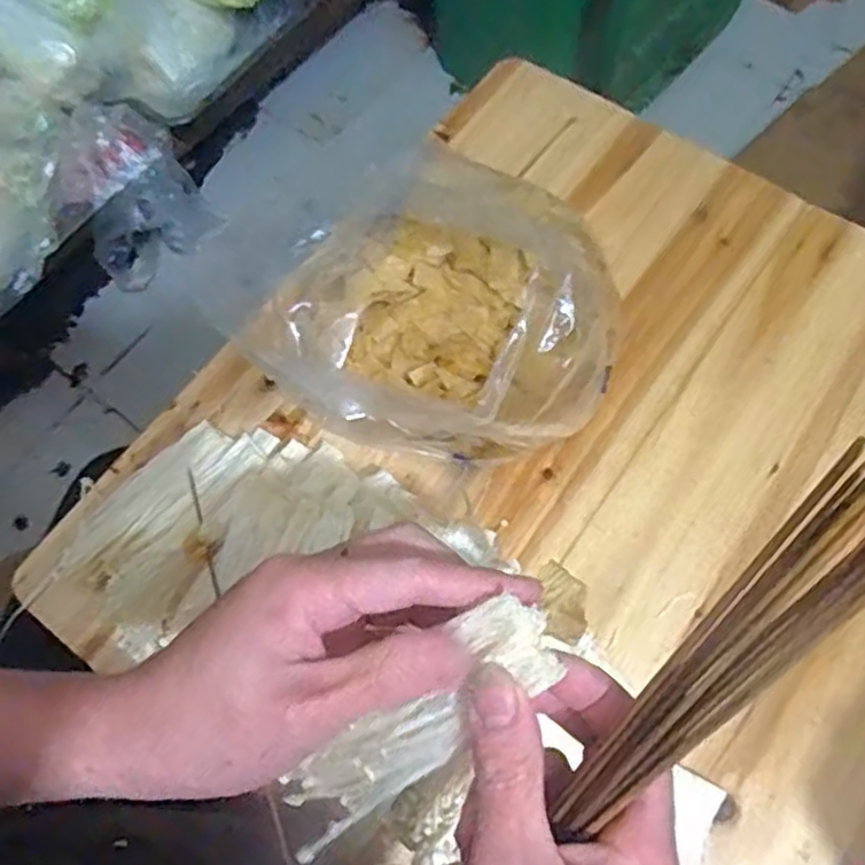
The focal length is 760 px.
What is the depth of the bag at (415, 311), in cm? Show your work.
Opposite edges: (197, 293), (615, 293)
Actual size ≈ 33.6 cm
Size in the image = 615 - 197 = 418 px
Depth = focal length * actual size / size in the image = 760 * 33.6 / 418 = 61.1 cm
